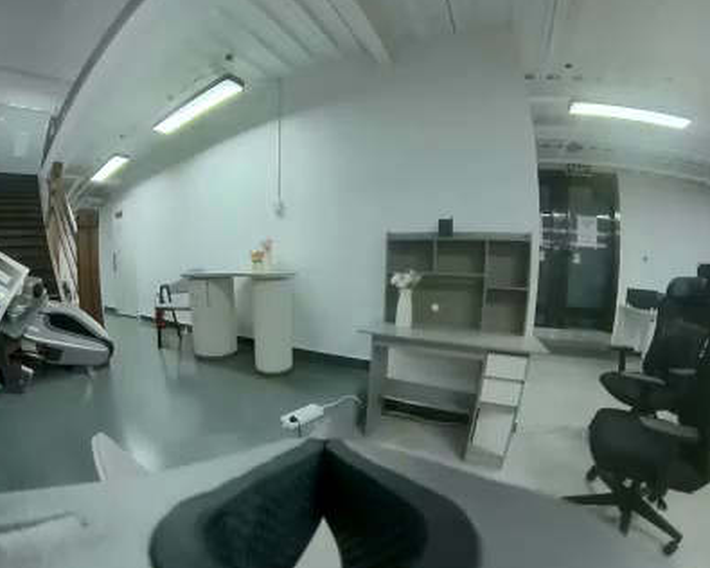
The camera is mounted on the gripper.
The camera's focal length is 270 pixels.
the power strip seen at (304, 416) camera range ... 1.30 m.
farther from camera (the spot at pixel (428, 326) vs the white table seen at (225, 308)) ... The white table seen at (225, 308).
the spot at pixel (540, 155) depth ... 2.91 m.
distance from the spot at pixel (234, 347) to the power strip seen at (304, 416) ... 1.39 m.
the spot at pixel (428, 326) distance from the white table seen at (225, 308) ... 1.72 m.
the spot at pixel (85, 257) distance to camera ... 1.55 m.
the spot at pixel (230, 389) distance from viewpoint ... 1.63 m.
